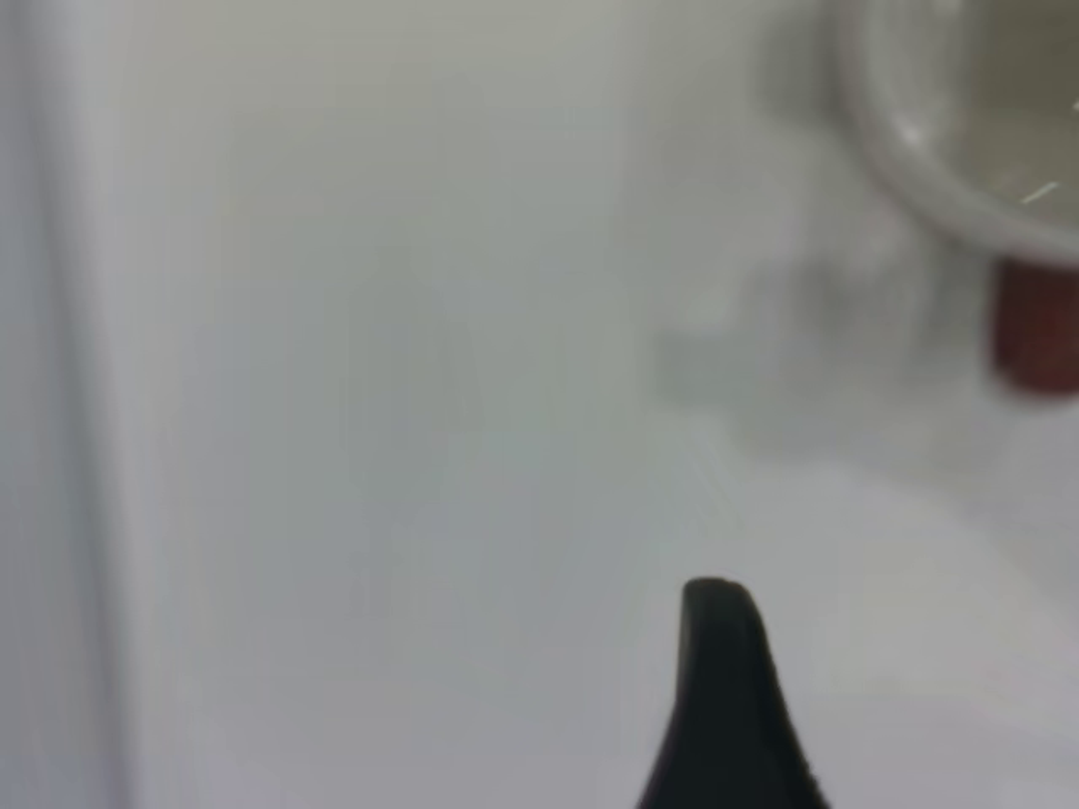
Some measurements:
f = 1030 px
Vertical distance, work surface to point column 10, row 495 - 1.7 centimeters
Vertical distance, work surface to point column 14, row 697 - 2.3 centimeters
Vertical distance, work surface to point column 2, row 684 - 2.5 centimeters
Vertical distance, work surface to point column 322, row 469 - 0.0 centimeters
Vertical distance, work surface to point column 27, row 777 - 2.4 centimeters
